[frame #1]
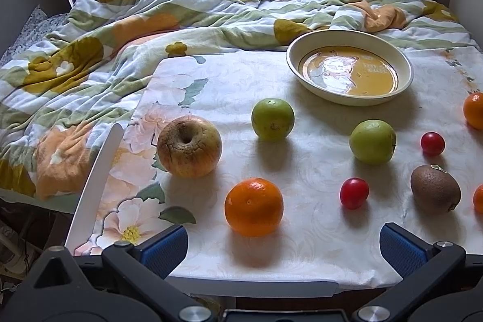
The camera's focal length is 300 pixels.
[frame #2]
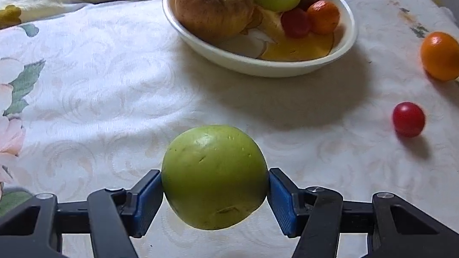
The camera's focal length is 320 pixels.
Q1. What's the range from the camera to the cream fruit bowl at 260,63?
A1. 23.5 centimetres

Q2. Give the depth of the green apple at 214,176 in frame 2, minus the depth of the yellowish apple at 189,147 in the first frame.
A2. -17.2 centimetres

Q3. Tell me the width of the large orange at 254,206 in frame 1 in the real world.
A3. 5.5 centimetres

